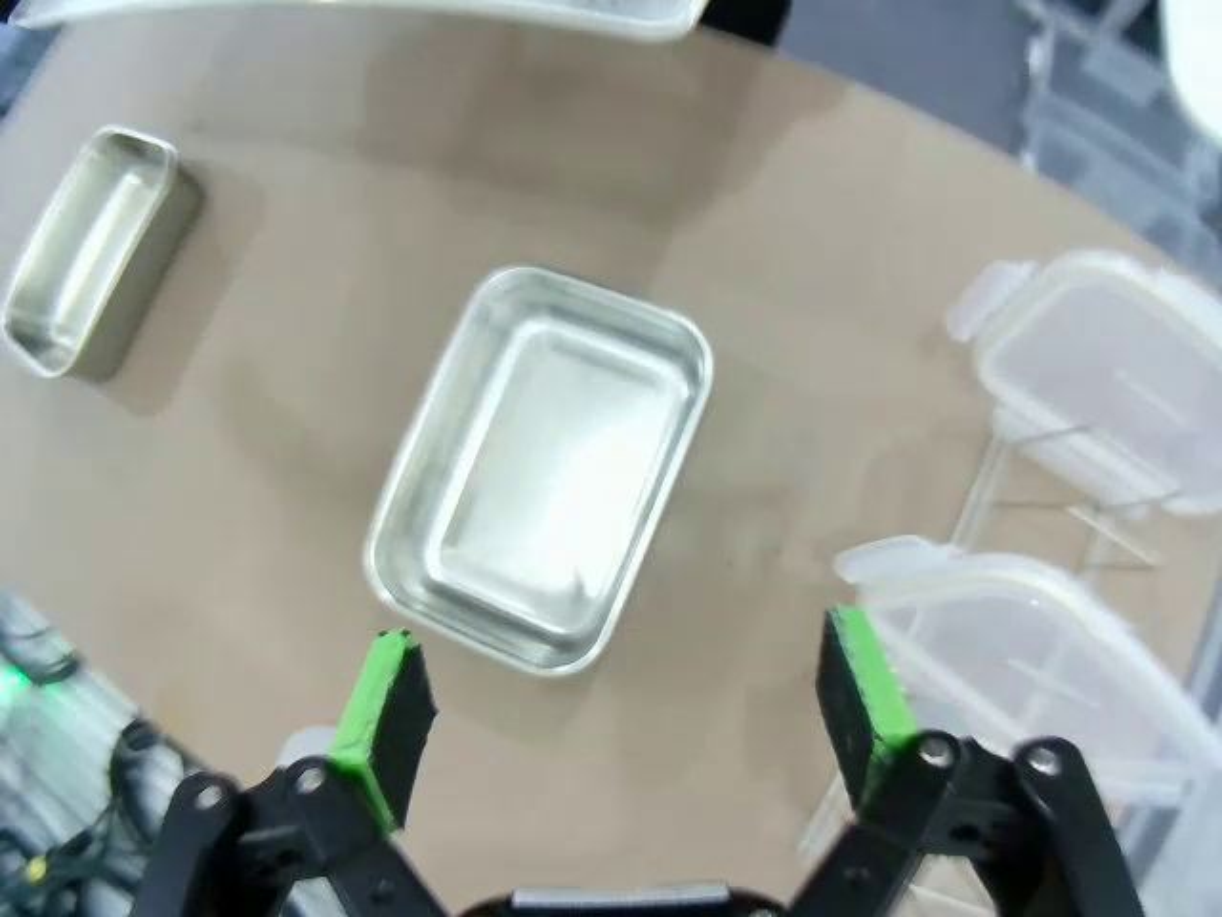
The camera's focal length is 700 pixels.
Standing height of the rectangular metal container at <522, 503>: 3.6 centimeters.
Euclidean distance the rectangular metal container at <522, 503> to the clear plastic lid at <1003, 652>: 28.6 centimeters.
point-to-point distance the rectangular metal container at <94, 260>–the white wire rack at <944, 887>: 76.1 centimeters.
